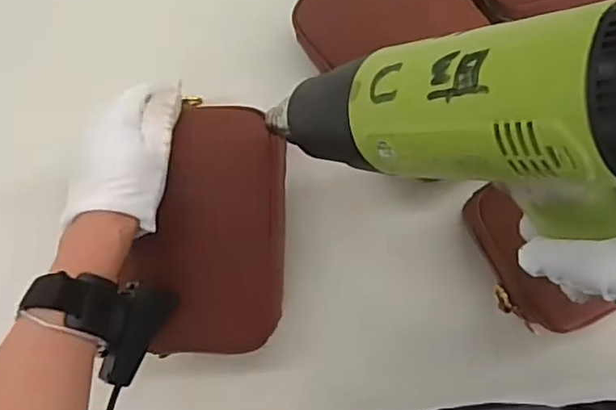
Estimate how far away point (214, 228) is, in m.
0.450
